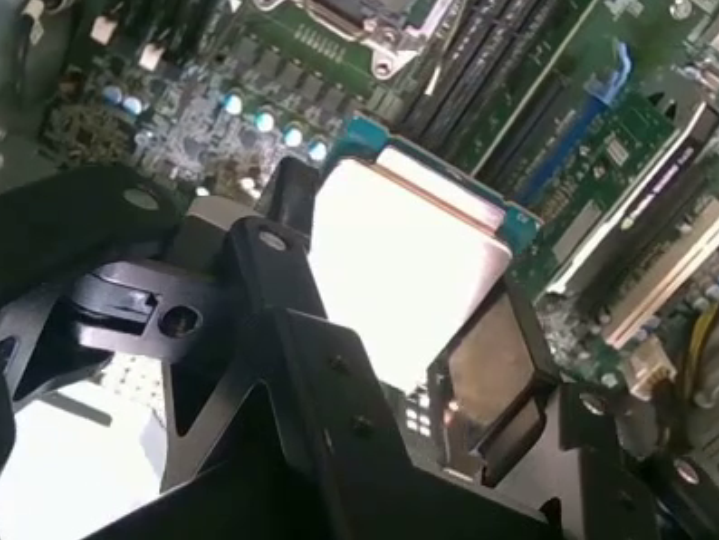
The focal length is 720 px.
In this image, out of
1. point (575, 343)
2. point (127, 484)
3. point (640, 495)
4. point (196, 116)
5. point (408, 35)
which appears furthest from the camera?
point (575, 343)

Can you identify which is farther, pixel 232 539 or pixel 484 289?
pixel 484 289

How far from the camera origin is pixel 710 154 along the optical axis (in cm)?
32.1

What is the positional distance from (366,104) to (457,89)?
3.9cm

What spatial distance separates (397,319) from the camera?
0.156 metres

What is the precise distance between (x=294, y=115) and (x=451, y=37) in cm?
7.5

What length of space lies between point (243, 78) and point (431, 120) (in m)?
0.083

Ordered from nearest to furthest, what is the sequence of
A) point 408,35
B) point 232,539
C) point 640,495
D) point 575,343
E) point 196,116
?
point 232,539, point 640,495, point 408,35, point 196,116, point 575,343

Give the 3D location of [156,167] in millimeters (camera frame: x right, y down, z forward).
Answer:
(-93, -47, 331)

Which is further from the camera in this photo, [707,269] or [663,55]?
[707,269]

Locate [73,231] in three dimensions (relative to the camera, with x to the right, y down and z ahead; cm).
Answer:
(-3.7, -0.5, 9.3)

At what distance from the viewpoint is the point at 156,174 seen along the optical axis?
1.094ft

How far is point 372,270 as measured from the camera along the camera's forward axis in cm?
14.9

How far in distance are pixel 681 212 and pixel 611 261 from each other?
0.128 ft

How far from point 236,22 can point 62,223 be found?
0.226 metres

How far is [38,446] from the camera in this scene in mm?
240

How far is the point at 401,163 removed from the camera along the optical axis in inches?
5.31

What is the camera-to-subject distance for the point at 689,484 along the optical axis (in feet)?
0.357

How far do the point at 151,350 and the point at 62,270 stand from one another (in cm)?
2.1

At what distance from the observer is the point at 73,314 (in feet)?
0.326

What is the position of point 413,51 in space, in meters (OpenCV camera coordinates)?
(0.023, -0.091, 0.299)

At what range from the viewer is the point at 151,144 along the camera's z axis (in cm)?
32.6

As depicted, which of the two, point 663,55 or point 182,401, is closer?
point 182,401
